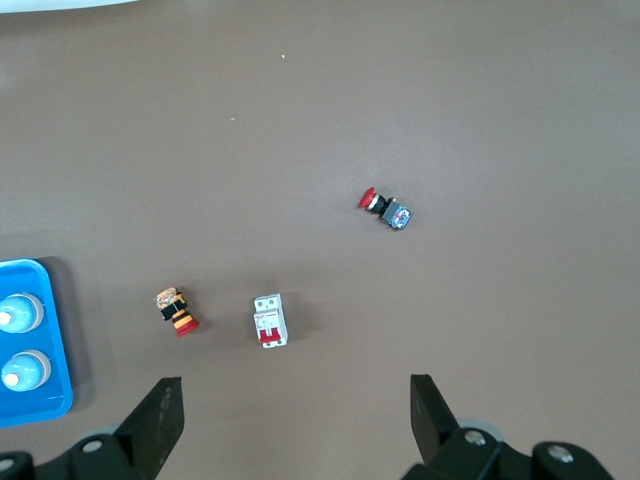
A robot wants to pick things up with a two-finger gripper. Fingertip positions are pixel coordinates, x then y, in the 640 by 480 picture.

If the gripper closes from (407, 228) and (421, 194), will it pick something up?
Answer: No

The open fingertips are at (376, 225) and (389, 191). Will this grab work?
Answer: Yes

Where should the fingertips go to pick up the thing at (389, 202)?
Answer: [[374, 223], [394, 193]]

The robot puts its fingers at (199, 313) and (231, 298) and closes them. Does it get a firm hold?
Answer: No

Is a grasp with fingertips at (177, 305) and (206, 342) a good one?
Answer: No

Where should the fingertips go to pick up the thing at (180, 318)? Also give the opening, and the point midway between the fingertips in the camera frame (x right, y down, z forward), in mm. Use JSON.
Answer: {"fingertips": [[161, 326], [202, 299]], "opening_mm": 84, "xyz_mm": [-229, 117, 631]}

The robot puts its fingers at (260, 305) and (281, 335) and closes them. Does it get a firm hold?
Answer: No

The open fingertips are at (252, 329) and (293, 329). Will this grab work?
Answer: Yes

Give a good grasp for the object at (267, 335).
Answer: [[252, 323], [289, 316]]

